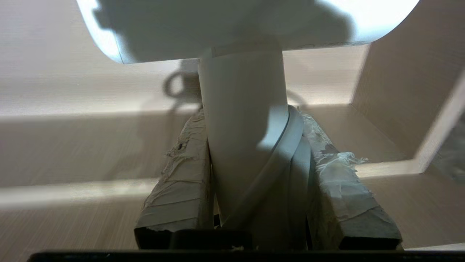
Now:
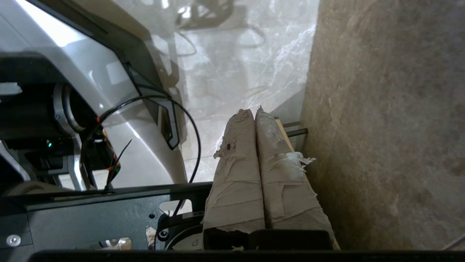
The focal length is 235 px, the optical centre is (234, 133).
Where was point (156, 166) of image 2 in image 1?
out of view
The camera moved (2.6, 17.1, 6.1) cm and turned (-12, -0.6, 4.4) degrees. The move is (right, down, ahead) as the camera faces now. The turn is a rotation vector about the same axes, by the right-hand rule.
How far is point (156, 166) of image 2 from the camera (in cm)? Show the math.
Same point in image 1: out of view, so can't triangulate
Depth ≈ 49.0 cm
